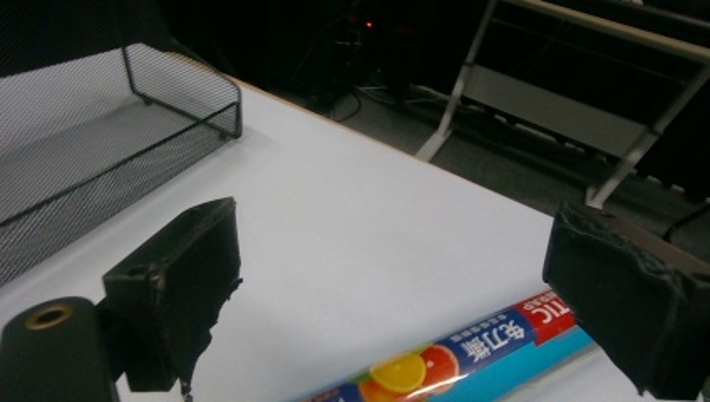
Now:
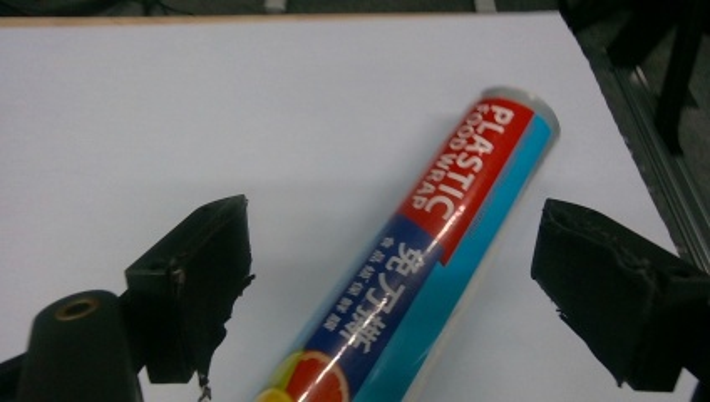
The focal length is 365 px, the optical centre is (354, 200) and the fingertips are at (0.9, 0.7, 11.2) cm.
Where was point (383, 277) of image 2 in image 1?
[495, 330]
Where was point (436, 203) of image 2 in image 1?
[539, 311]
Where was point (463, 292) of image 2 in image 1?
[544, 369]
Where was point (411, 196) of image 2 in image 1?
[523, 302]
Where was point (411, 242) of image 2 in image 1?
[518, 322]
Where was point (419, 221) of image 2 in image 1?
[525, 315]
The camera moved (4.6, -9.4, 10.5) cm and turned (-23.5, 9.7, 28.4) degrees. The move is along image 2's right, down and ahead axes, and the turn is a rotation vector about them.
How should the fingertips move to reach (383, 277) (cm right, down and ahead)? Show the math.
Same point in image 1: (495, 330)
Lens distortion: small
Without the rotation = (495, 330) rotated by (23.5, -9.7, -28.4) degrees = (433, 117)
Disparity in y = 117 - 277 = -160 px
Pixels from centre = 117 - 200 = -83 px
Depth = (focal length × move down - pixels from centre × move ahead) / disparity = (365 × (-9.4) - (-83) × 10.5) / (-160) = (-3431 - (-871.5)) / (-160) = -2559.5 / (-160) = 16.0 cm
Right of the camera = (x - centre x) × depth / focal length = (383 - 354) × 16.0 / 365 = 1.3 cm
Down from the camera = (y - centre y) × depth / focal length = (277 - 200) × 16.0 / 365 = 3.4 cm
Offset = (right, down, depth) - fingertips = (1.3, 3.4, 16.0) - (0.9, 0.7, 11.2) = (0.4, 2.7, 4.8) cm
Between the fingers? no
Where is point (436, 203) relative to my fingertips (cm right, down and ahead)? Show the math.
Same point in image 1: (539, 311)
Lens distortion: small
Without the rotation = (539, 311) rotated by (23.5, -9.7, -28.4) degrees = (462, 81)
Disparity in y = 81 - 203 = -122 px
Pixels from centre = 81 - 200 = -119 px
Depth = (focal length × move down - pixels from centre × move ahead) / disparity = (365 × (-9.4) - (-119) × 10.5) / (-122) = (-3431 - (-1249.5)) / (-122) = -2181.5 / (-122) = 17.9 cm
Right of the camera = (x - centre x) × depth / focal length = (436 - 354) × 17.9 / 365 = 4.0 cm
Down from the camera = (y - centre y) × depth / focal length = (203 - 200) × 17.9 / 365 = 0.1 cm
Offset = (right, down, depth) - fingertips = (4.0, 0.1, 17.9) - (0.9, 0.7, 11.2) = (3.1, -0.6, 6.7) cm
Between the fingers? no
